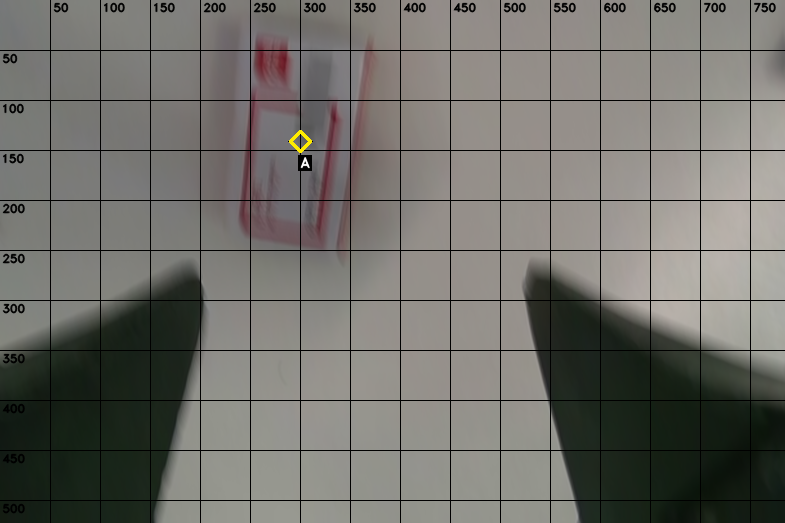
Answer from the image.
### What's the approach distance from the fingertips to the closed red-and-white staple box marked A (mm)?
45 mm.

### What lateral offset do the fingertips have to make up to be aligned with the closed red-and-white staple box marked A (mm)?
Left 19 mm.

